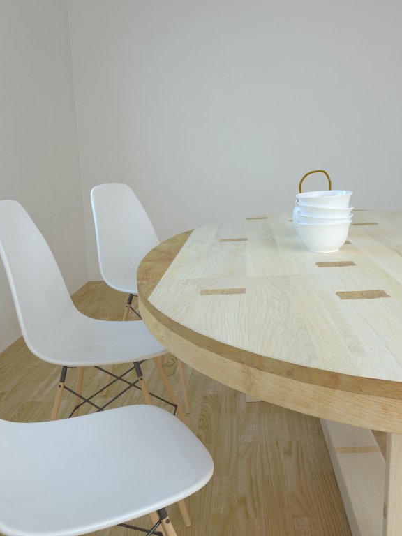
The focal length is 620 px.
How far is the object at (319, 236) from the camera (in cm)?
168.2
